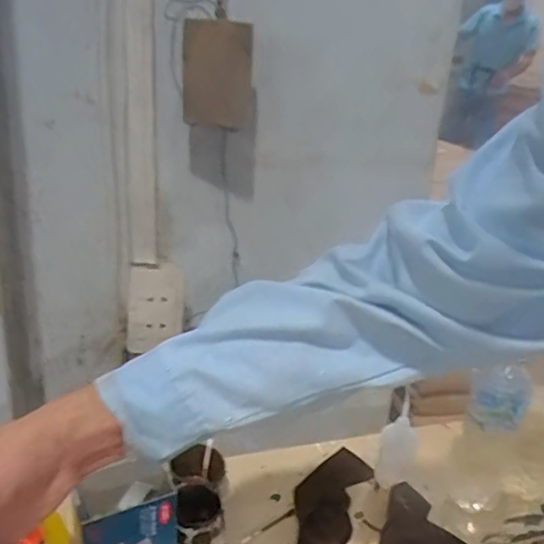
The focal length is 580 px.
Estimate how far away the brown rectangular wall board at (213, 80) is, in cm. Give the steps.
Opposite edges: (217, 18), (217, 126)
Actual size ~ 12.5 cm
Size in the image = 126 - 18 = 108 px
Depth = focal length * actual size / size in the image = 580 * 12.5 / 108 = 67.1 cm
